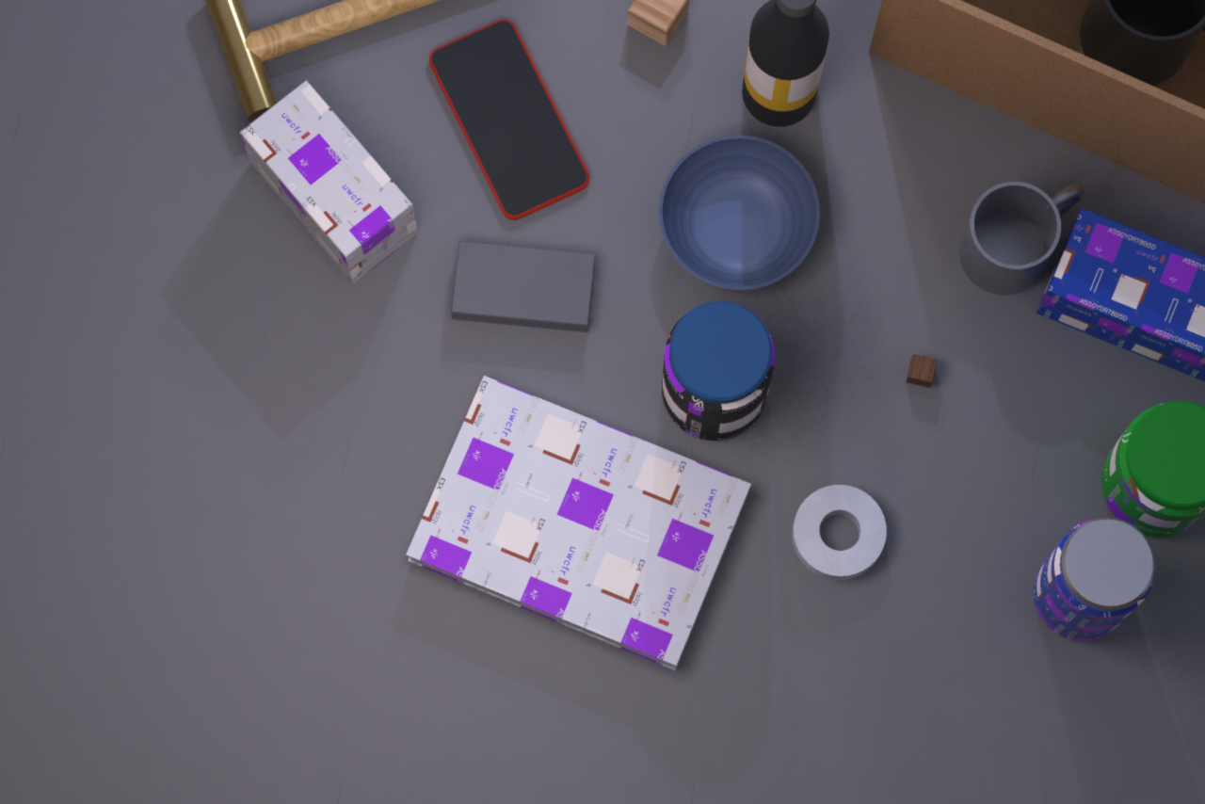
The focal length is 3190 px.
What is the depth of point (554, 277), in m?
2.50
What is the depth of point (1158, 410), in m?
2.38
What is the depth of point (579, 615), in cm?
243.2
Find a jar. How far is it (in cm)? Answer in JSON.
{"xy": [1094, 578], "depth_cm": 232.5}
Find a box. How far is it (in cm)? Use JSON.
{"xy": [329, 182], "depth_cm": 245.4}
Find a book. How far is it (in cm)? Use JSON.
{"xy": [578, 522], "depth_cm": 244.8}
